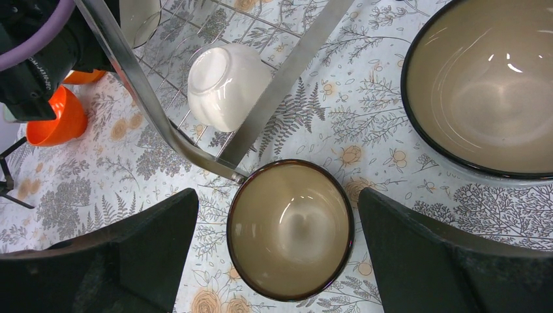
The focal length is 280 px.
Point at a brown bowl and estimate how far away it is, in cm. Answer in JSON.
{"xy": [291, 231], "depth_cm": 27.7}
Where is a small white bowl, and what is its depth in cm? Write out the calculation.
Position in the image: (229, 75)
Opposite edges: (199, 121), (248, 46)
Span in pixels = √((248 - 199)² + (121 - 46)²) = 90 px
Real span ≈ 9.0 cm
Distance = focal length · real span / span in pixels = 280 · 9.0 / 90 = 28.0 cm
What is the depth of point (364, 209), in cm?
13.9
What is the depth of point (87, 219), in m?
0.44
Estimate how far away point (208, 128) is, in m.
0.38
